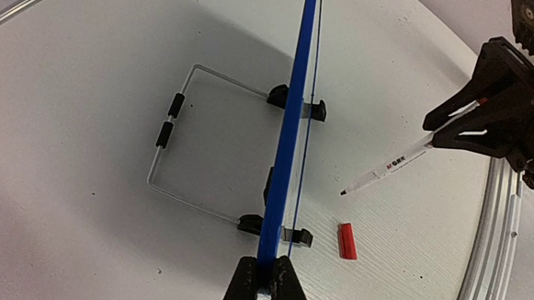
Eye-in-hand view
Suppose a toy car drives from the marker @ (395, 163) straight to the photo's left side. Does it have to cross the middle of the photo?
Yes

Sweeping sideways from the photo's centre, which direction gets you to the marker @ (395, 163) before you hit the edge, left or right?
Right

